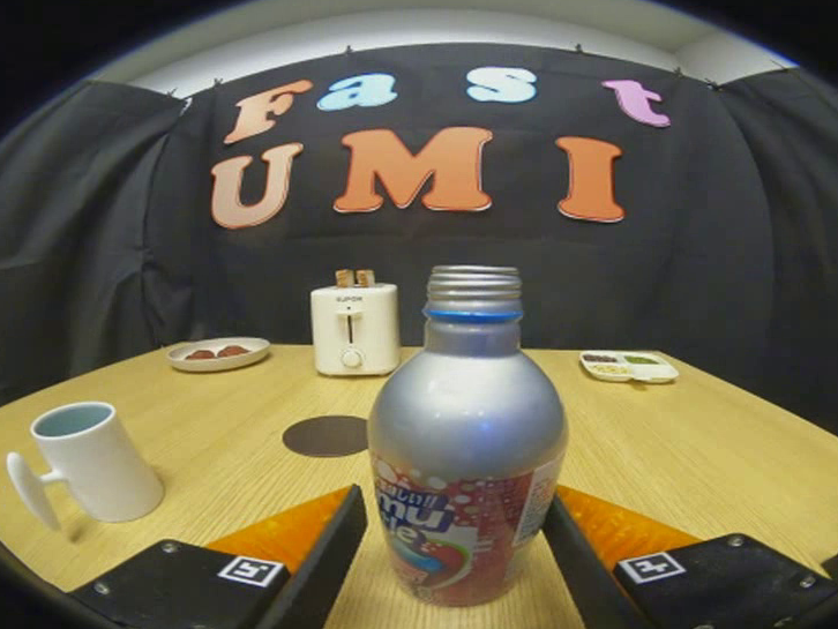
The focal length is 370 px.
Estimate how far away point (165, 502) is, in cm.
20.2
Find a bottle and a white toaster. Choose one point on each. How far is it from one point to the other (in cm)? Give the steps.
Bottle: pixel (466, 440), depth ≈ 10.0 cm
White toaster: pixel (354, 328), depth ≈ 56.8 cm
Difference in the image plane ≈ 15.9 cm
Depth difference = 56.8 − 10.0 = 46.8 cm
Distance = √(difference in the image plane² + depth difference²) = √(15.9² + 46.8²) = 49.4 cm
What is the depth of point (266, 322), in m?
0.871
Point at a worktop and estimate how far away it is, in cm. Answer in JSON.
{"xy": [731, 451], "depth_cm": 28.2}
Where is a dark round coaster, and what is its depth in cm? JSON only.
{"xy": [326, 436], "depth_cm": 36.3}
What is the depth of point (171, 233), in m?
0.798
